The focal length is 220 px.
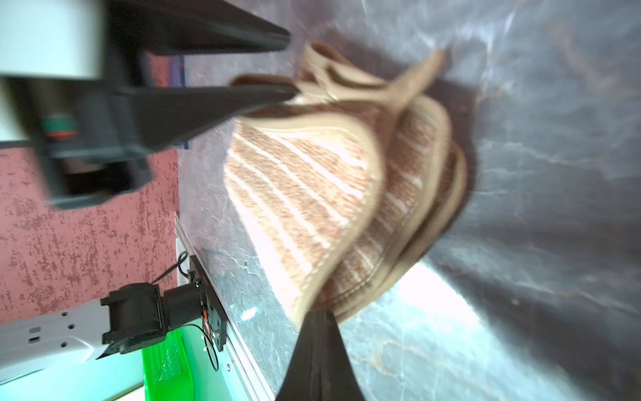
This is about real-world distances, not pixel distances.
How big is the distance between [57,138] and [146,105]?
3.1cm

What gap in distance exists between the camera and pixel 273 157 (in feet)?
0.489

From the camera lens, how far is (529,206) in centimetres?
8.0

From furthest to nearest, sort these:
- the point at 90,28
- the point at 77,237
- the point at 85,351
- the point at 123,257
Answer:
1. the point at 123,257
2. the point at 77,237
3. the point at 85,351
4. the point at 90,28

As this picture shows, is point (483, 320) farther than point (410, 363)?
No

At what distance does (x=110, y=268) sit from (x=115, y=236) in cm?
8.8

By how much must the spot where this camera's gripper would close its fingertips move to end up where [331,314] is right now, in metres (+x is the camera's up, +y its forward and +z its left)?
(0.007, -0.006, -0.005)

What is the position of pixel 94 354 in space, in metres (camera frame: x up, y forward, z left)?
(-0.189, 0.290, 0.287)

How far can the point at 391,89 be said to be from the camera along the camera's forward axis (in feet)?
0.357

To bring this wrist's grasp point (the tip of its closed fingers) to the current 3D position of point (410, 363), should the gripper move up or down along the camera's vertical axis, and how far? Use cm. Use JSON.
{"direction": "down", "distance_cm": 3.2}

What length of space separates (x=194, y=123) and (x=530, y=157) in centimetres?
13.4

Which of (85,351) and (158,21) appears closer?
(158,21)

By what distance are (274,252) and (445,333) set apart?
0.313 ft

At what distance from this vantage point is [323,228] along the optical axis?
0.118 m

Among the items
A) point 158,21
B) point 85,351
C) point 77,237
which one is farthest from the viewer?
point 77,237

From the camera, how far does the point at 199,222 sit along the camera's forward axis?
1.457 feet

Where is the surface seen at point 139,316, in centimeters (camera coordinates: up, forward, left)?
(-16.6, 33.6, 26.6)

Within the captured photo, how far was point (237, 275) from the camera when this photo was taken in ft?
1.008

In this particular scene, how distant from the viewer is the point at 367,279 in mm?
114

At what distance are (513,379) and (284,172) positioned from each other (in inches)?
5.39

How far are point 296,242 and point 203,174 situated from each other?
1.107 feet

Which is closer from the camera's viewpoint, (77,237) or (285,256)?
(285,256)

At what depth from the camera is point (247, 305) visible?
11.31 inches

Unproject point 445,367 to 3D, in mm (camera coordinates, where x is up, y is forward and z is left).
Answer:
(-75, 107, -61)

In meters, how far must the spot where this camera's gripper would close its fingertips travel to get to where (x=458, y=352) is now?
0.066

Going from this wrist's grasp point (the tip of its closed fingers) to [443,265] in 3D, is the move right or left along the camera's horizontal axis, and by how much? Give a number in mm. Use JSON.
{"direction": "right", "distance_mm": 58}

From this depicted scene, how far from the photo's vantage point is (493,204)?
8.8 cm
